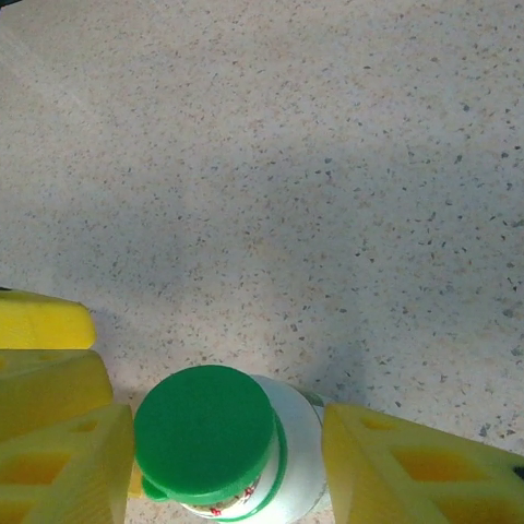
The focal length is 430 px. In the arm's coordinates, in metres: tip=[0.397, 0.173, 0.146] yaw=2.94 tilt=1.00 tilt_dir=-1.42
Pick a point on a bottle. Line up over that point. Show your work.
Bottle: at (227, 439)
Going straight down, the gripper lands at: (267, 432)
Error right in the picture: about -0.011 m
Error up in the picture: about -0.001 m
Picture right, in the arm's axes = (cos(yaw), sin(yaw)) = (cos(2.94), sin(2.94)) = (-0.980, 0.200)
Picture up, in the arm's axes = (-sin(yaw), cos(yaw)) = (-0.200, -0.980)
Move = error right * picture right + error up * picture up = -0.011 * (-0.980, 0.200) + (-0.001) * (-0.200, -0.980) = (0.011, -0.001) m
Target = tip + move = (0.397, 0.173) + (0.011, -0.001) = (0.408, 0.172) m
Length of the move = sqrt(0.011^2 + (-0.001)^2) = 0.011 m
Lined up already (within 0.02 m)? 0.011 < 0.02, so yes
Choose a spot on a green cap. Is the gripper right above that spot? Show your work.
Green cap: at (205, 433)
Going straight down, the gripper lands at: (267, 432)
Error right in the picture: about -0.017 m
Error up in the picture: about 0.001 m
Picture right, in the arm's axes = (cos(yaw), sin(yaw)) = (cos(2.94), sin(2.94)) = (-0.980, 0.200)
Picture up, in the arm's axes = (-sin(yaw), cos(yaw)) = (-0.200, -0.980)
Move = error right * picture right + error up * picture up = -0.017 * (-0.980, 0.200) + 0.001 * (-0.200, -0.980) = (0.016, -0.004) m
Target = tip + move = (0.397, 0.173) + (0.016, -0.004) = (0.413, 0.169) m
Length of the move = sqrt(0.016^2 + (-0.004)^2) = 0.016 m
Lined up (within 0.02 m)? 0.016 < 0.02, so yes
